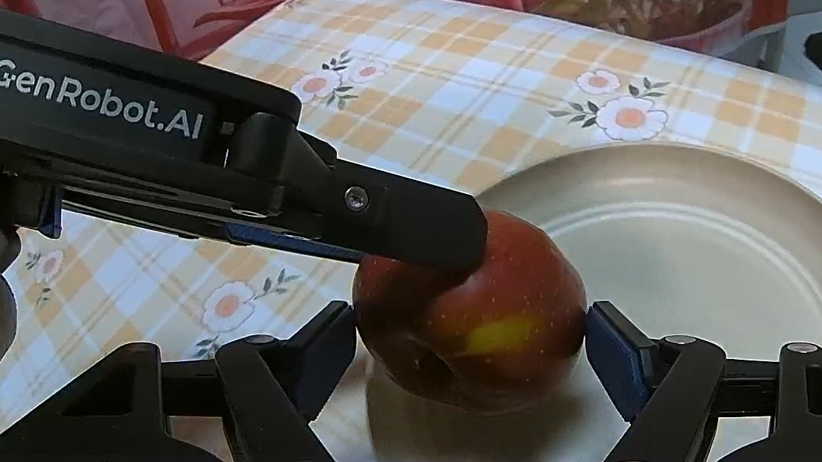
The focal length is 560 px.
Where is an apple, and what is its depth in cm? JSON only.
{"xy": [490, 339], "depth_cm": 12.8}
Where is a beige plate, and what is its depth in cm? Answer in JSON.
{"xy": [697, 241], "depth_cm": 22.9}
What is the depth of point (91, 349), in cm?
24.5
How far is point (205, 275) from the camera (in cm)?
27.1
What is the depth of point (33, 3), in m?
0.428
